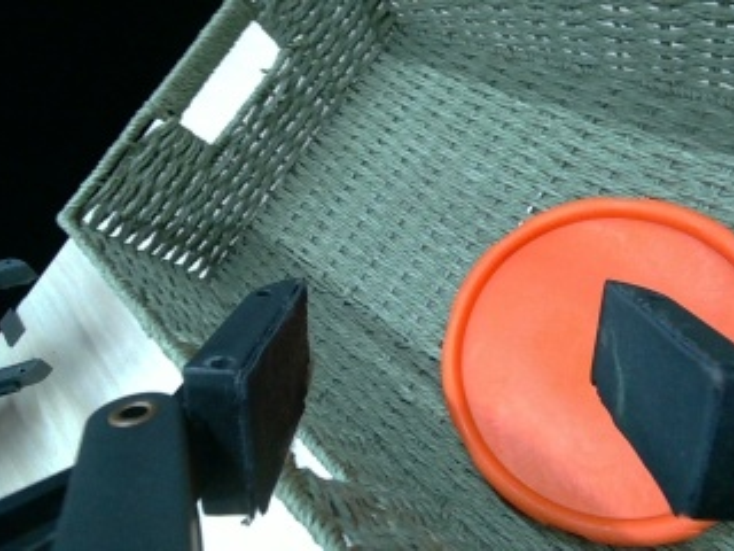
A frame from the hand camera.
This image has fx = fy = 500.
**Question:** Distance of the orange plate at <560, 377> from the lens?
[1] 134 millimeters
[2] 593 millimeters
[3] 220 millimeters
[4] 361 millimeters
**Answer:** [3]

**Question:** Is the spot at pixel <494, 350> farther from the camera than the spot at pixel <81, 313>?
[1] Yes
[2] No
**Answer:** [2]

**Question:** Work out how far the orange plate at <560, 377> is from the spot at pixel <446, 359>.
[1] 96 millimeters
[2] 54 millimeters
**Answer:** [2]

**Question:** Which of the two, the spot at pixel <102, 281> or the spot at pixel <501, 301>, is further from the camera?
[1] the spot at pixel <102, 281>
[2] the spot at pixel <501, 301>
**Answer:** [1]

